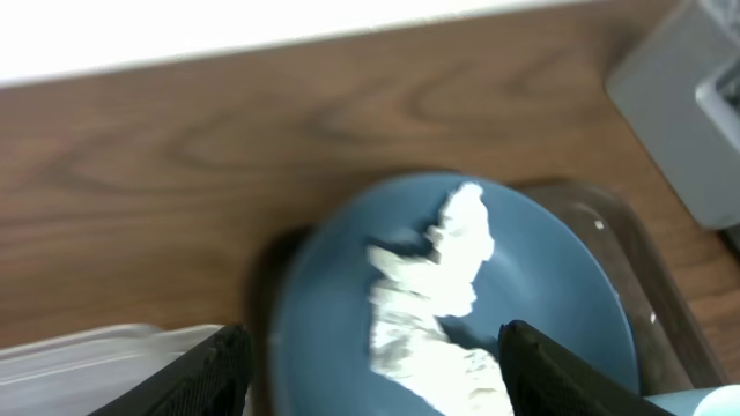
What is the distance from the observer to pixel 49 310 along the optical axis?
0.768 ft

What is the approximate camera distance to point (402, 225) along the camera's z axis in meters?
0.253

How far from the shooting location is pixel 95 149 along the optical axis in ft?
0.933

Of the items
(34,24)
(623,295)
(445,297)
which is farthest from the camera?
(34,24)

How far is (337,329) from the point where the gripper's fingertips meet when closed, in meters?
0.152

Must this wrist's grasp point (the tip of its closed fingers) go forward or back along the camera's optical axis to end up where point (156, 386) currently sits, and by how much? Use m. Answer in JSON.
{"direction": "back", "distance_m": 0.034}

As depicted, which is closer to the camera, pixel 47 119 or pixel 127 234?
pixel 127 234

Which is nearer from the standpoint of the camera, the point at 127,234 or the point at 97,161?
the point at 127,234

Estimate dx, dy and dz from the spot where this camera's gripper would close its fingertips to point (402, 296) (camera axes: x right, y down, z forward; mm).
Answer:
(20, 21, 142)

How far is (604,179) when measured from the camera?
316 mm

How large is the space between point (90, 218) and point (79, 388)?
0.111m

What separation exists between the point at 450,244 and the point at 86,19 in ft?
1.097

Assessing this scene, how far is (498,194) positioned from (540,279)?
6.0 centimetres

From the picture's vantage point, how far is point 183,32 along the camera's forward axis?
0.331 meters

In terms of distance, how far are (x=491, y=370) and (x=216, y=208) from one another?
0.215 m

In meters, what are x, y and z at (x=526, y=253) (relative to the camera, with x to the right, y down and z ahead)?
(0.100, 0.029, 0.244)

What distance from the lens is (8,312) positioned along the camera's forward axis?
0.231 metres

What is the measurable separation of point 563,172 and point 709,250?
12.6 centimetres

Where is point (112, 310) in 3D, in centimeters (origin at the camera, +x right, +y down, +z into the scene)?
(-16.6, 6.5, 23.8)

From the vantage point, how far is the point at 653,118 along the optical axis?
32.3 cm

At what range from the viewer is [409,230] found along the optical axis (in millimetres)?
255

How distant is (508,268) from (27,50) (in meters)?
0.417

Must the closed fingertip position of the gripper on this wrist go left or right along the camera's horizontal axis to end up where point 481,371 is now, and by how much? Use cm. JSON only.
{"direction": "right", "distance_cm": 6.6}

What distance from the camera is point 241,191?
0.924 feet

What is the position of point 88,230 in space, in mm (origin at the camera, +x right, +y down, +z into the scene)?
(-198, 15, 258)

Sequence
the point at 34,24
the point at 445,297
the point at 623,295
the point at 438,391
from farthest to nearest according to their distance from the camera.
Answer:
the point at 34,24
the point at 623,295
the point at 445,297
the point at 438,391

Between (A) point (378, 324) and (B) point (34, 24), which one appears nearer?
(A) point (378, 324)
